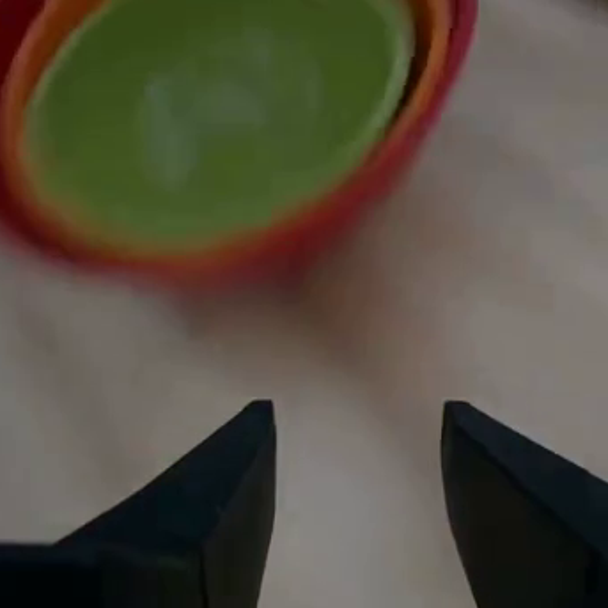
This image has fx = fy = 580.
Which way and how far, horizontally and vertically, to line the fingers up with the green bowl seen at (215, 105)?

Left 2.2 inches, then up 2.2 inches.

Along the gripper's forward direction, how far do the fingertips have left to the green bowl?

8.4 inches.

